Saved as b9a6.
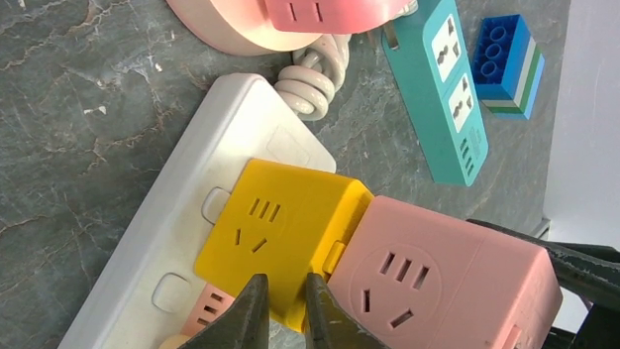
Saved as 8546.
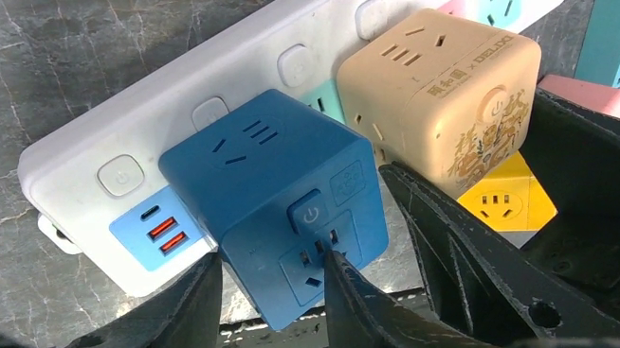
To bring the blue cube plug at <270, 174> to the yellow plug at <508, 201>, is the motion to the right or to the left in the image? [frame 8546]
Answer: right
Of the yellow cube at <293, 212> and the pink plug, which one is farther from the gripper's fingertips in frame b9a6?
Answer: the pink plug
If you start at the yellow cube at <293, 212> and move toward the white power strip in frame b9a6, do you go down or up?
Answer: up
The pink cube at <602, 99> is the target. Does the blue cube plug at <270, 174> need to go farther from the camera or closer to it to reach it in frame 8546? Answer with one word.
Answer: farther
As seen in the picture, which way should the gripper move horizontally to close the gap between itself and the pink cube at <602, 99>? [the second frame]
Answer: right
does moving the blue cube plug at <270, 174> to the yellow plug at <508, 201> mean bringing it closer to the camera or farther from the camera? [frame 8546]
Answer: farther
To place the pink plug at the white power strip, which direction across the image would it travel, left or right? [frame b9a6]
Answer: left
